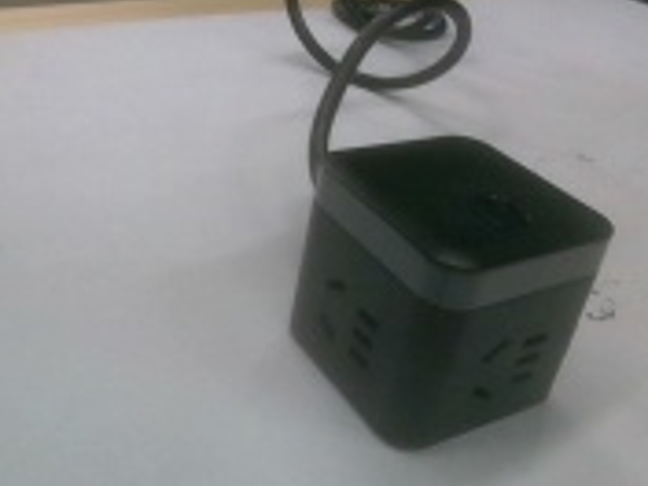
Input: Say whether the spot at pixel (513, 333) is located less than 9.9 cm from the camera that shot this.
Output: Nope
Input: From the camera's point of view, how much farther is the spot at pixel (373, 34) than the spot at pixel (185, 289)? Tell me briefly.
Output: The gap is 5.4 cm.
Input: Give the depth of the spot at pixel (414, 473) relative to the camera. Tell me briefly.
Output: Approximately 20.3 cm.
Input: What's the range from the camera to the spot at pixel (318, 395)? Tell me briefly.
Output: It's about 21.9 cm away.
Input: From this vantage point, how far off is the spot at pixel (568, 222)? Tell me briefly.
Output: Maybe 20.6 cm.
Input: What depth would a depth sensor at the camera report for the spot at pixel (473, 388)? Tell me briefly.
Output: 20.6 cm or so.
